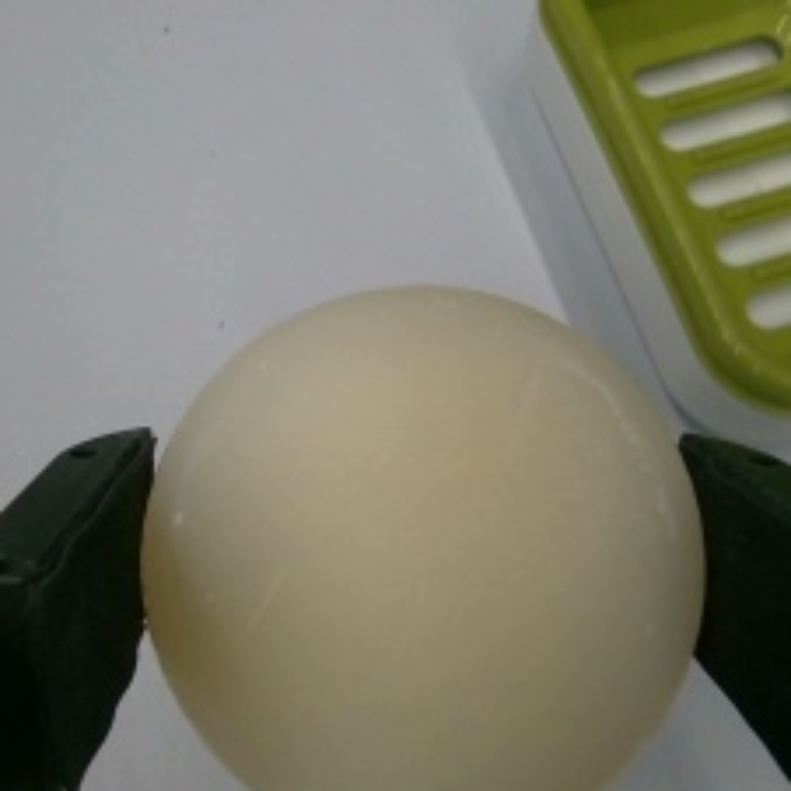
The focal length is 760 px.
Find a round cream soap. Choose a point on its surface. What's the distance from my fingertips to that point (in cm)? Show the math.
Where the fingertips would meet: pixel (395, 463), depth ≈ 11.2 cm
Round cream soap: pixel (425, 533), depth ≈ 7.7 cm
Ahead = object depth - fingertip depth = 7.7 - 11.2 = -3.5 cm
Right of the fingertips ≈ 0.0 cm
Down from the fingertips ≈ 0.5 cm
Straight-line distance = sqrt(ahead^2 + right^2 + down^2) = sqrt((-3.5)^2 + 0.0^2 + 0.5^2) = 3.5 cm
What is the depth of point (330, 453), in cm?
7.9
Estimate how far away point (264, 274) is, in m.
0.200
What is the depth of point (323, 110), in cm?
21.4
